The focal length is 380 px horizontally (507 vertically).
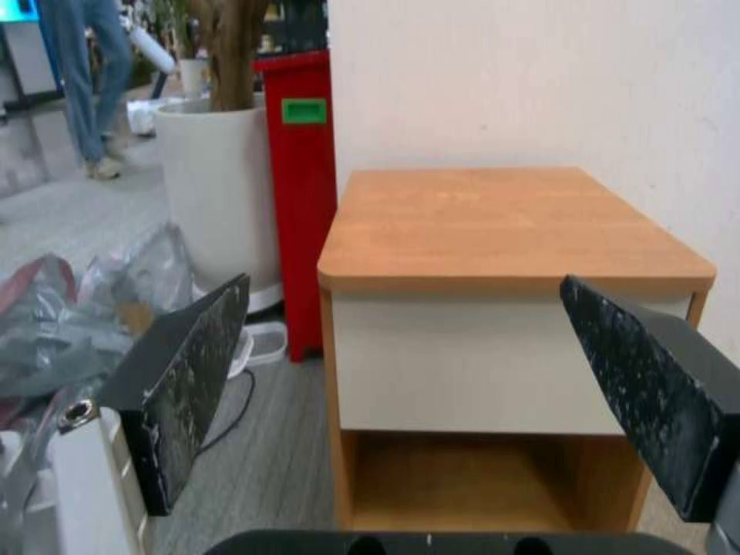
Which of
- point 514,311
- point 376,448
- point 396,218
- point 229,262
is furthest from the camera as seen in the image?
point 229,262

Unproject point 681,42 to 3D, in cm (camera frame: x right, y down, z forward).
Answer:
(50.7, -28.4, 59.4)

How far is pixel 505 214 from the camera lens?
0.472 metres

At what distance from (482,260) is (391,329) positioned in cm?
10.9

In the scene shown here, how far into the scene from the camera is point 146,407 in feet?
0.240

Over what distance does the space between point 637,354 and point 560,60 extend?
64.8 centimetres

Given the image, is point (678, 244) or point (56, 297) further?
point (56, 297)

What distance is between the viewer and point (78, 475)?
6.4 centimetres

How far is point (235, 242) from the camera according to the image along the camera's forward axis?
999mm

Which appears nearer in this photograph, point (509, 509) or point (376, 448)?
point (509, 509)

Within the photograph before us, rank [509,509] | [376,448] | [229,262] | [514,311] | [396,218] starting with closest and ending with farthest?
[514,311], [396,218], [509,509], [376,448], [229,262]

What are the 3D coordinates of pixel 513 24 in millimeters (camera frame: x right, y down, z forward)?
(236, -307, 600)

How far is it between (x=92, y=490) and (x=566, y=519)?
2.260ft

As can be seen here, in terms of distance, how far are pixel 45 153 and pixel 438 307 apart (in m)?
3.875

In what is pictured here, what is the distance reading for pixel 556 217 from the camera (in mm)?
458

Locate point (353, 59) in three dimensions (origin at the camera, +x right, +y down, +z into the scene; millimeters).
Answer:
(-26, -276, 633)

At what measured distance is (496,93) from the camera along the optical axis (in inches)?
25.00

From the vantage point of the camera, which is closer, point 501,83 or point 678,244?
point 678,244

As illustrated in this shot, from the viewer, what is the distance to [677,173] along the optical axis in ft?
2.158

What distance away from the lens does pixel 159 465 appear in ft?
0.251

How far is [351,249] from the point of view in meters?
0.415

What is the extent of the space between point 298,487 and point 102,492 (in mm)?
724

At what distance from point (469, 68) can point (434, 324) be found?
0.394 metres
